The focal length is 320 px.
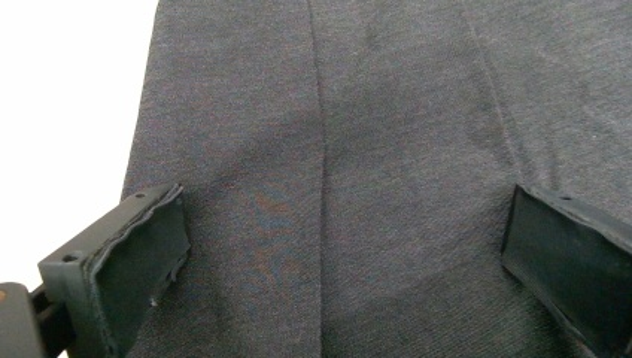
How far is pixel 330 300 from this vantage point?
3.82 inches

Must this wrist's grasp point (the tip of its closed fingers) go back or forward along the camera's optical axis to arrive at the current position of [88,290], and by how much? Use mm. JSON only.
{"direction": "back", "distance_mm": 55}

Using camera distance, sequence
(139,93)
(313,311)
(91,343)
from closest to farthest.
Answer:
(91,343), (313,311), (139,93)

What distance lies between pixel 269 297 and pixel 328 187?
1.69 inches

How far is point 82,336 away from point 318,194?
7.5 centimetres

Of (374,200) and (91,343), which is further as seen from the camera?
(374,200)

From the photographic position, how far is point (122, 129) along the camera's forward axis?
0.125 meters

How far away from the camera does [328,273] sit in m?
0.101

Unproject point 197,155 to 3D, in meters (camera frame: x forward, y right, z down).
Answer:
(0.117, -0.043, -0.009)

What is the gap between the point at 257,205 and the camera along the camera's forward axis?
11.3 cm

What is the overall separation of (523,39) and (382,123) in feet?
0.298

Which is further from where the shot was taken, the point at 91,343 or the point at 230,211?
the point at 230,211

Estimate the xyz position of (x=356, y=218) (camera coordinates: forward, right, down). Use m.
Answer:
(0.112, 0.014, 0.014)

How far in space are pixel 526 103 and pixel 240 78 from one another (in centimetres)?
12.1

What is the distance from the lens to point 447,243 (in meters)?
0.105

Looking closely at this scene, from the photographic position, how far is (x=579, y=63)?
0.147 meters

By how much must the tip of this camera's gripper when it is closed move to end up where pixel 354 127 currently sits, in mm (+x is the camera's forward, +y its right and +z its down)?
(16, 5, -28)

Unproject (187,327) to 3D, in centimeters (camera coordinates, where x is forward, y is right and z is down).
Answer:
(9.5, -3.8, 4.4)

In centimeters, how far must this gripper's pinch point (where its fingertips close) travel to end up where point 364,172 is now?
1.6

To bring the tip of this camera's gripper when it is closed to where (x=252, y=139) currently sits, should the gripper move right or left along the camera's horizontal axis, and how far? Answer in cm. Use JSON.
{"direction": "left", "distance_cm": 3.3}

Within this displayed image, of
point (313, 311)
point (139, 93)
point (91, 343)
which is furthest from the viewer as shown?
point (139, 93)

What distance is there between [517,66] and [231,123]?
0.424 feet

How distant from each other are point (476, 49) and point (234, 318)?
152 millimetres

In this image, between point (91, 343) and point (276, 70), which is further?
point (276, 70)

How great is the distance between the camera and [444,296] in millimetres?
97

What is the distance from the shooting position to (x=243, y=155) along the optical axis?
0.117 meters

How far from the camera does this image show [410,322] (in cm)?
9.4
